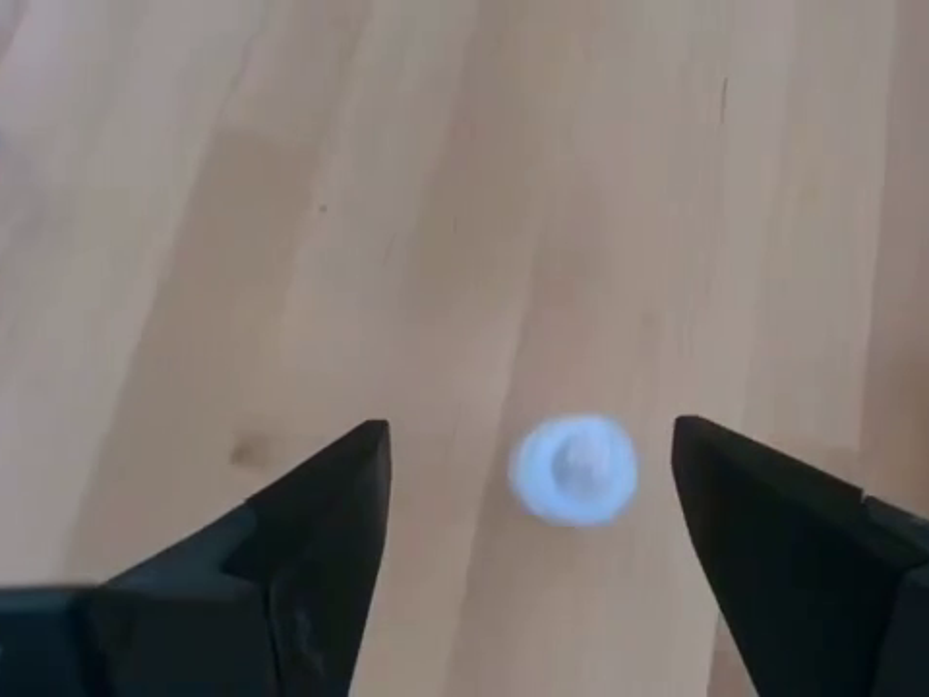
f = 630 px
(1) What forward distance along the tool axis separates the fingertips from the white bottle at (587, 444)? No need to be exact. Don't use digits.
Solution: One hundred fifteen millimetres.
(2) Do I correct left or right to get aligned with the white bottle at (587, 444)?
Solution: Right.
